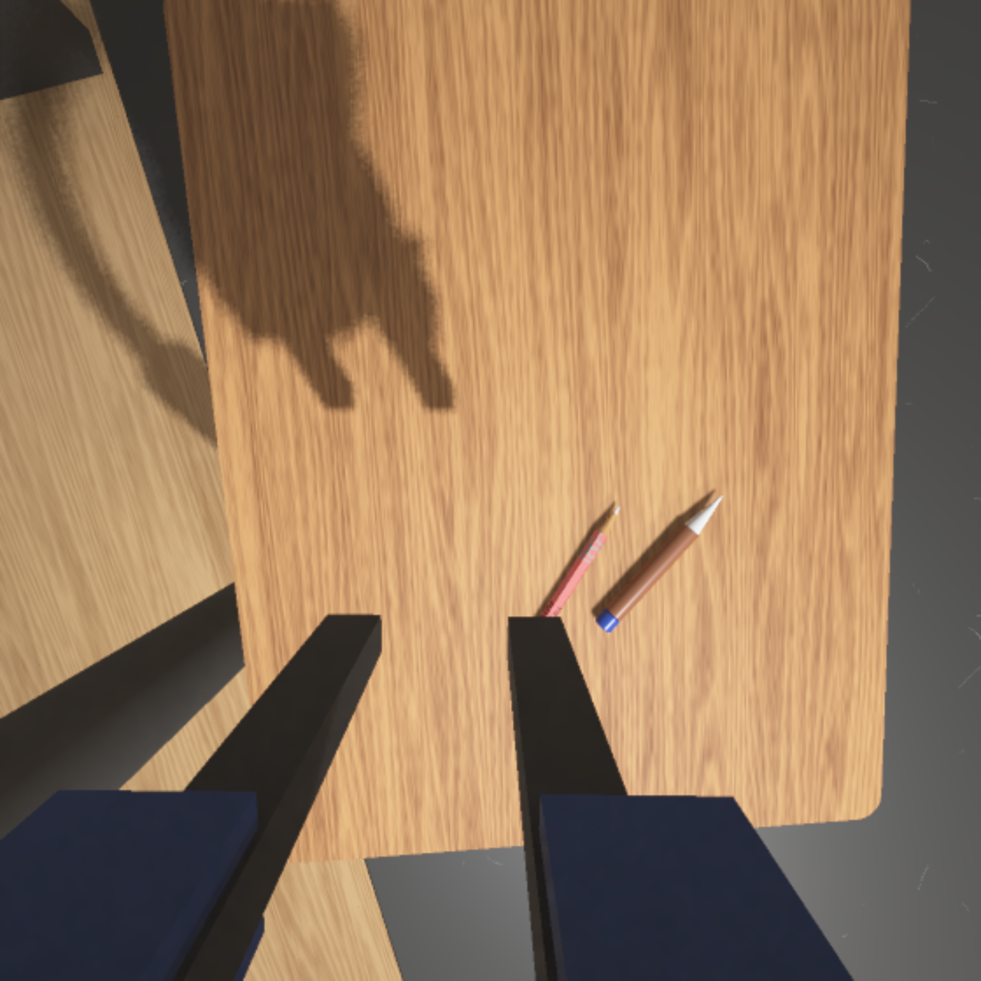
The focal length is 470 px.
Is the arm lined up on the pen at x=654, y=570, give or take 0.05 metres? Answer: no
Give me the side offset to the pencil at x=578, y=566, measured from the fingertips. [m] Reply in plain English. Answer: The off-center distance of the pencil at x=578, y=566 from the gripper centerline is 0.058 metres right.
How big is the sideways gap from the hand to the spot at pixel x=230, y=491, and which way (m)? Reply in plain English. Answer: The arm's lateral step to align the jaws with the spot at pixel x=230, y=491 is 0.119 metres left.
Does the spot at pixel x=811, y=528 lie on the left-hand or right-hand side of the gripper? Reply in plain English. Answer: To line up with the spot at pixel x=811, y=528, the gripper must shift right.
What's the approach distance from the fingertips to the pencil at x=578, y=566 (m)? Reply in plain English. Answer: The forward offset of the pencil at x=578, y=566 from the gripper's fingertips along the tool axis is 0.113 metres.
